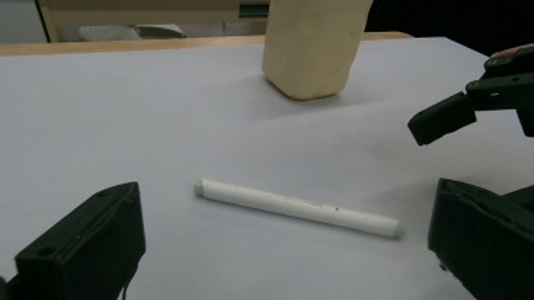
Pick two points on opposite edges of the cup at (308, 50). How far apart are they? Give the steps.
Actual size ≈ 9.9 cm
Edge pixels: (264, 50), (357, 50)
Size in the image = 357 - 264 = 93 px
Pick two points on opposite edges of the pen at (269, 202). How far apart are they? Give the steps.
Actual size ≈ 14.9 cm
Edge pixels: (195, 186), (404, 231)
Size in the image = √((404 - 195)² + (231 - 186)²) = 214 px
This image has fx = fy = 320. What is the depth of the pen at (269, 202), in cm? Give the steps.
Depth = focal length · actual size / size in the image = 320 · 14.9 / 214 = 22.3 cm
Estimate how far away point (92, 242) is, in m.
0.07
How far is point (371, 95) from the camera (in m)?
0.39
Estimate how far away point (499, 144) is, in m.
0.33
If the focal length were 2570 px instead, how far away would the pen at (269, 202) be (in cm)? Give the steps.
Depth = focal length · actual size / size in the image = 2570 · 14.9 / 214 = 178.9 cm
